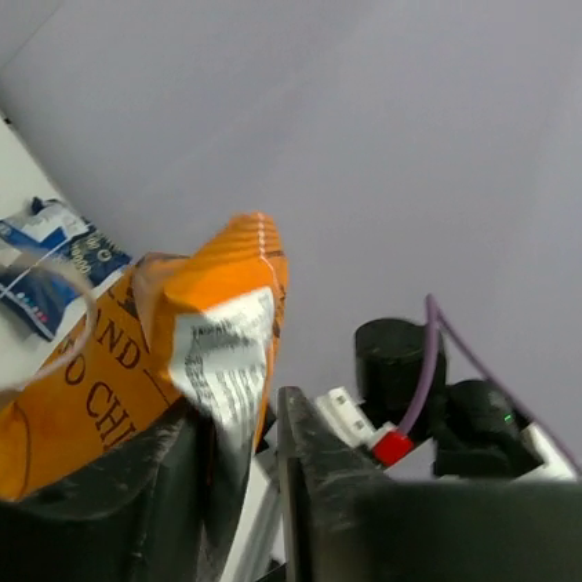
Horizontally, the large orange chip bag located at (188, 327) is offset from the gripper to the left.
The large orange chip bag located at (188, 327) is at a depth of 120 millimetres.
